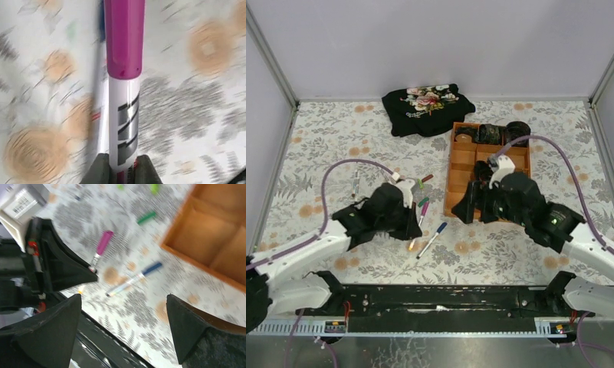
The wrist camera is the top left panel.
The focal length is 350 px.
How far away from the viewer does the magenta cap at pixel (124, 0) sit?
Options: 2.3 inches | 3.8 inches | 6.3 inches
3.8 inches
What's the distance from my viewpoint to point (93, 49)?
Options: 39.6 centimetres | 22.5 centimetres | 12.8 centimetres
22.5 centimetres
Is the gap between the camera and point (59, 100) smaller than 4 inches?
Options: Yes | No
No
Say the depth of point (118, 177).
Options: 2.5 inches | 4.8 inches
4.8 inches
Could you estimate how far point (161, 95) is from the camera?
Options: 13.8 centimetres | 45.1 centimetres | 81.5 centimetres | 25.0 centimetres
25.0 centimetres
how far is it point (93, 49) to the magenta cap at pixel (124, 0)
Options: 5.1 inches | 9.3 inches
5.1 inches
